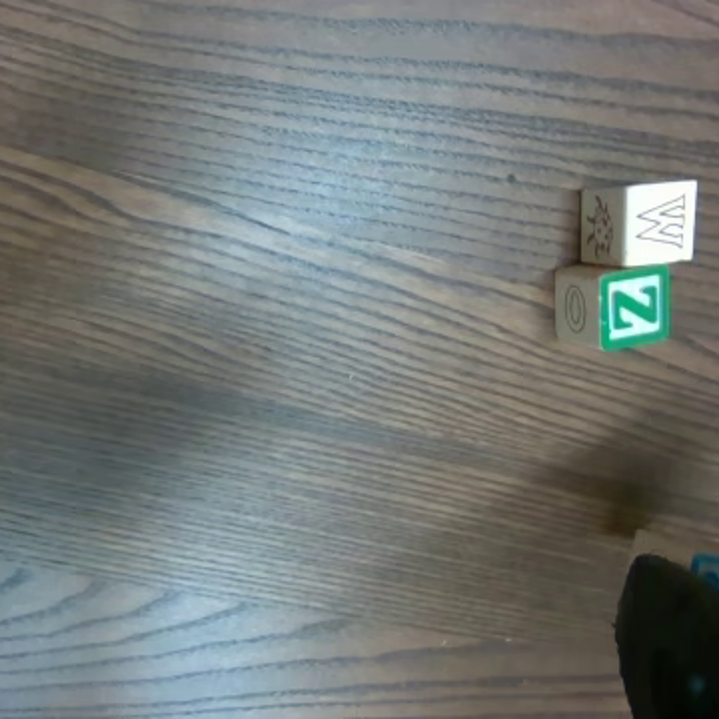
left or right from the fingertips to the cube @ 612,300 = right
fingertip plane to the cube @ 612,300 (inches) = 6.4
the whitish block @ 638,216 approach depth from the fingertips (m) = 0.171
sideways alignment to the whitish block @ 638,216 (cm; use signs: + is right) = 13.9
